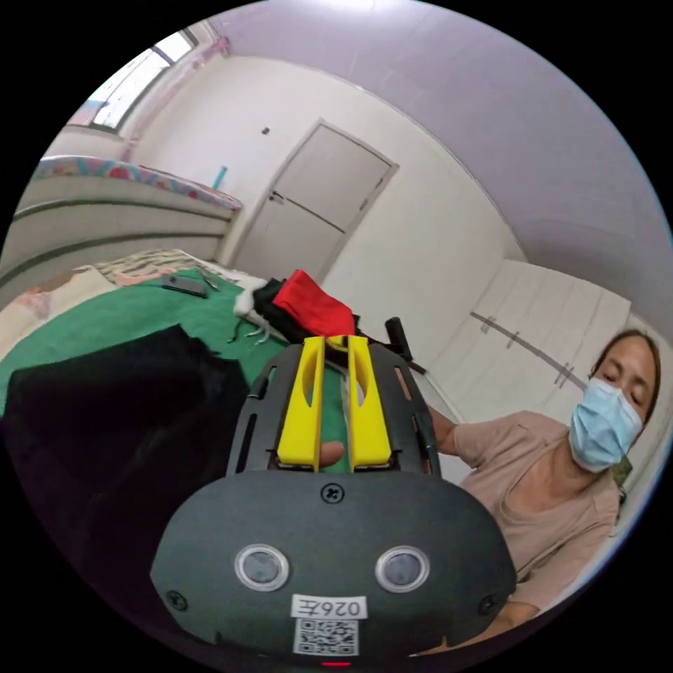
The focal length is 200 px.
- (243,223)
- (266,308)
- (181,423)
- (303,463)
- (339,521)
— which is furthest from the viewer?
(243,223)

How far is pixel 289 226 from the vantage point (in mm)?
2212

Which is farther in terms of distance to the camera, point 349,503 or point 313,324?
point 313,324

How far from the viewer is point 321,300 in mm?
849

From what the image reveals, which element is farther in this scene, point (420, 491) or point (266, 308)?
point (266, 308)

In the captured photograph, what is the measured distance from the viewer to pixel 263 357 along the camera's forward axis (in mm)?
593

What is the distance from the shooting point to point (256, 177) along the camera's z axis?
73.32 inches

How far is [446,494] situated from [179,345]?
525mm

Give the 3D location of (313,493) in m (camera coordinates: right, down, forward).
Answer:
(-0.008, 0.042, 0.046)

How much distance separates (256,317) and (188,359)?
0.362 m

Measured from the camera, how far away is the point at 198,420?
0.282m

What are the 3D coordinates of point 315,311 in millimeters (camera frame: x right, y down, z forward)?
(-103, -129, 790)

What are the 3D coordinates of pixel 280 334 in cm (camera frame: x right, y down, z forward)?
(-22.6, -3.3, 72.6)

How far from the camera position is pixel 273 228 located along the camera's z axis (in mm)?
2203

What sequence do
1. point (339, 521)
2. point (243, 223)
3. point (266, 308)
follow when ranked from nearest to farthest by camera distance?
1. point (339, 521)
2. point (266, 308)
3. point (243, 223)

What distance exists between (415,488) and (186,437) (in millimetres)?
357

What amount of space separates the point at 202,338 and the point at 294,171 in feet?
8.466

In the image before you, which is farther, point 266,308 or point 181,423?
point 266,308

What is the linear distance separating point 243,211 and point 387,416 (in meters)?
2.917

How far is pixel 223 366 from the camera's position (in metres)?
0.412

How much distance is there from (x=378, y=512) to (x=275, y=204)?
2.842 m

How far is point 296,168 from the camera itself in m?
1.880

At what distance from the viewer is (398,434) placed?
6.9 centimetres
